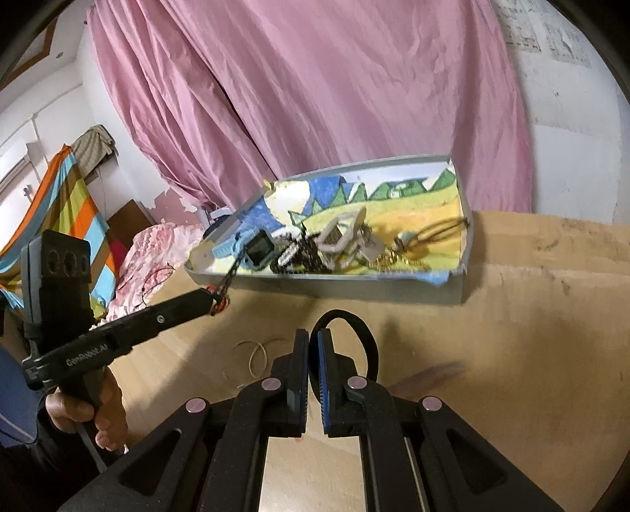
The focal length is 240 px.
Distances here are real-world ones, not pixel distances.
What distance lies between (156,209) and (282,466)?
2531mm

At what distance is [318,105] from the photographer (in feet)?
2.220

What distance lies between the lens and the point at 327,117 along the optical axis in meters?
0.697

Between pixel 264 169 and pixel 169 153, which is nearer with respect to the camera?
pixel 264 169

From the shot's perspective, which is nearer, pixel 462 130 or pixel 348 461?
pixel 348 461

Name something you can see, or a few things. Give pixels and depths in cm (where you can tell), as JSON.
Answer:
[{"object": "pink curtain", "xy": [315, 98], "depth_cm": 66.3}, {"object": "black hair band", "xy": [356, 329]}]

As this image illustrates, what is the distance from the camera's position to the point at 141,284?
4.216 ft

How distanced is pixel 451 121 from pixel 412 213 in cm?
51.3

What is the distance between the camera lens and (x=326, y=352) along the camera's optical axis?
0.322 feet

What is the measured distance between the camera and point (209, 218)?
1.167 m

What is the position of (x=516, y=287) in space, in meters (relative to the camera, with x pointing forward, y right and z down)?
(0.141, 0.163, 0.010)

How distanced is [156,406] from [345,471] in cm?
20.5

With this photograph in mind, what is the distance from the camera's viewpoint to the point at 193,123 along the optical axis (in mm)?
714

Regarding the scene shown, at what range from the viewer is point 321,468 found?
0.112 meters

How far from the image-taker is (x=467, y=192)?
0.636 meters

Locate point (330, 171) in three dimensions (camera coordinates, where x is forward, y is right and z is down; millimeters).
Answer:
(387, 34, -177)

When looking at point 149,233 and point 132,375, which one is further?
point 149,233

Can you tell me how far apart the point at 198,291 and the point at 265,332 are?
8.4 cm
